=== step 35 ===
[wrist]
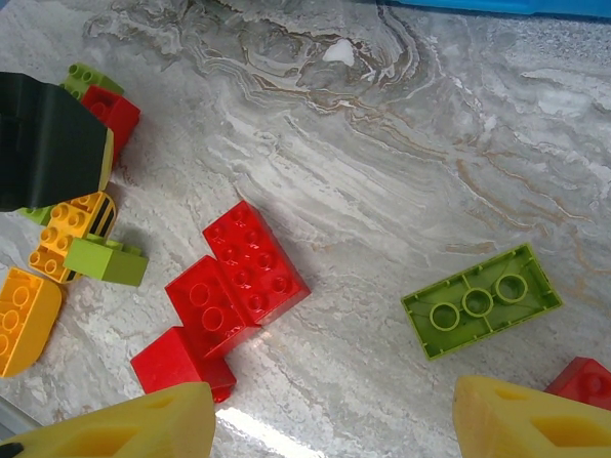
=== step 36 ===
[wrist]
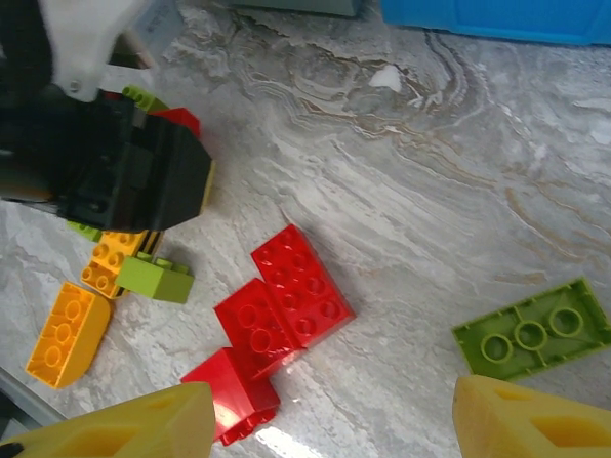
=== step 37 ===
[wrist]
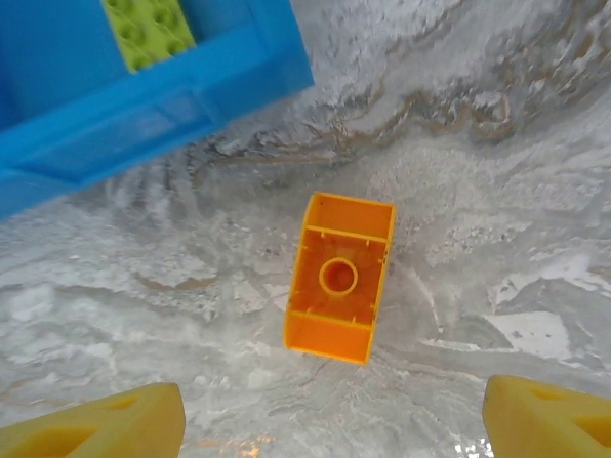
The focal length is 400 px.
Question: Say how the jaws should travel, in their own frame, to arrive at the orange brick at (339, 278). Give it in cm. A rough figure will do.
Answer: 0 cm right, then 0 cm up, then 6 cm forward

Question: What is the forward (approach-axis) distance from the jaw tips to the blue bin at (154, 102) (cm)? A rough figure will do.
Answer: approximately 8 cm

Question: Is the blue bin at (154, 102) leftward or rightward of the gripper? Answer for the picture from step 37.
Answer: left

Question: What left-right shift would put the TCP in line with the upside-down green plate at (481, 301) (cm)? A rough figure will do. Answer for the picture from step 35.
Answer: 7 cm right

